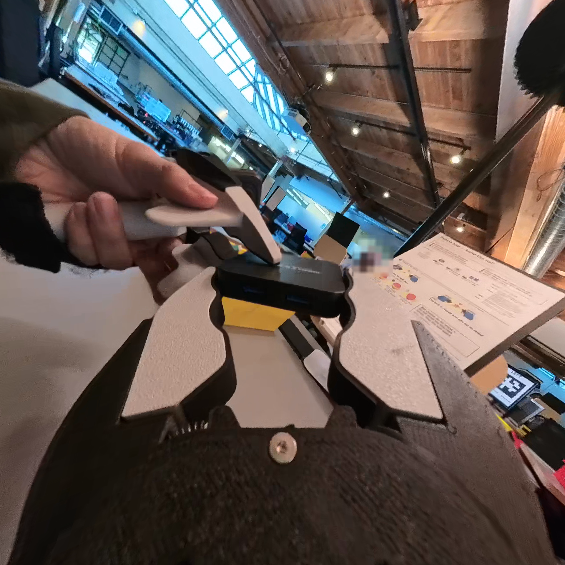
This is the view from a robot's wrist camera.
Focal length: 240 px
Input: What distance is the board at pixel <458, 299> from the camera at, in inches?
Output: Maybe 20.1 inches.
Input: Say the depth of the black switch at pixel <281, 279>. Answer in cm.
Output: Approximately 10.7 centimetres.
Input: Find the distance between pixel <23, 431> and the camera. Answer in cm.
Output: Around 17.1 centimetres.
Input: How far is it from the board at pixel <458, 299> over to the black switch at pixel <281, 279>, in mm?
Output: Estimated: 554 millimetres.
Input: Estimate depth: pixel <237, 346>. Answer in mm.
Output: Close to 438 millimetres.
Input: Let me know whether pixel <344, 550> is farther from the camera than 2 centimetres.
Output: Yes.
